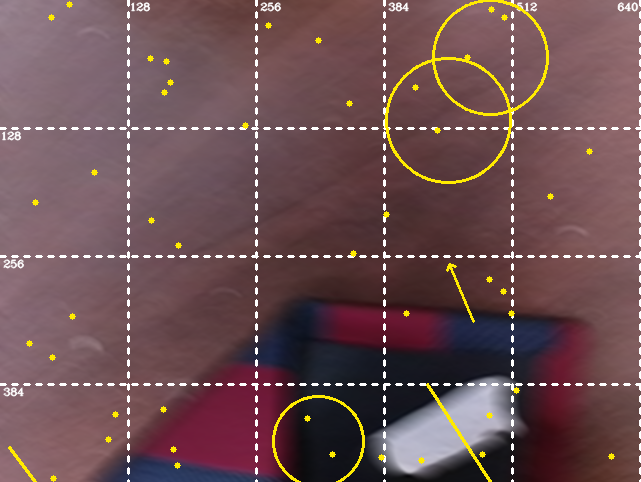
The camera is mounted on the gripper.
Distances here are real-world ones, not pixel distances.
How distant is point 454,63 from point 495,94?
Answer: The Euclidean distance from point 495,94 to point 454,63 measures 0.4 inches.
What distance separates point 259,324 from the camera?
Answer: The camera is separated from point 259,324 by 4.3 inches.
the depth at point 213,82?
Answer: In this image, the depth of point 213,82 is roughly 4.6 inches.
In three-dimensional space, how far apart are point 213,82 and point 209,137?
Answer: Measured point to point, point 213,82 and point 209,137 are 0.5 inches apart.
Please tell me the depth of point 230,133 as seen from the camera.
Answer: The camera sees point 230,133 at a depth of 4.5 inches.
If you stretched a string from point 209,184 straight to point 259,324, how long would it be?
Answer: In the real scene, point 209,184 and point 259,324 are separated by 1.2 inches, point to point.
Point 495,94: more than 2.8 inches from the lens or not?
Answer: Yes
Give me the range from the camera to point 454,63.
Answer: The estimated depth of point 454,63 from the camera is 4.0 inches.
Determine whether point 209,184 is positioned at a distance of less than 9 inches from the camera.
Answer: Yes
